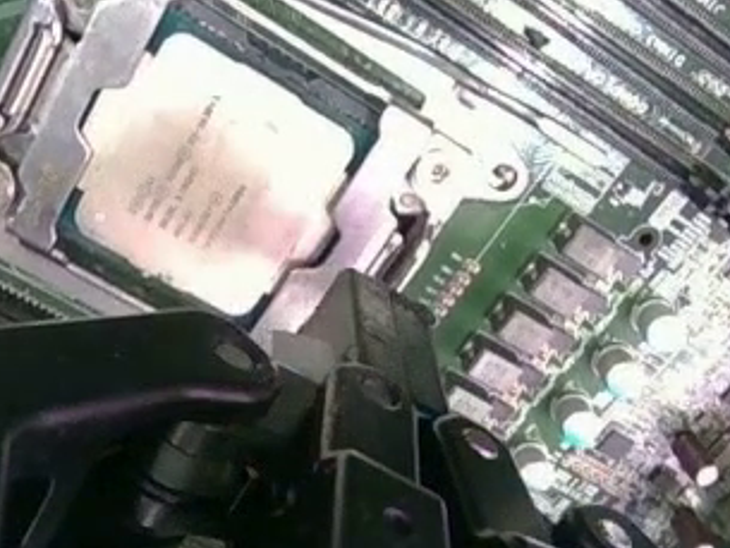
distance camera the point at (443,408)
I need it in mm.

139 mm

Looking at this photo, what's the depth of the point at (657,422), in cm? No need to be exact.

21 cm

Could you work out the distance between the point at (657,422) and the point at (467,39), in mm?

96 mm

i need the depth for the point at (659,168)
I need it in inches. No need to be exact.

7 in

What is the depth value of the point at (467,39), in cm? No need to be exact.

18 cm

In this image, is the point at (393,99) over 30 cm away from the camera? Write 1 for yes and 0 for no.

0

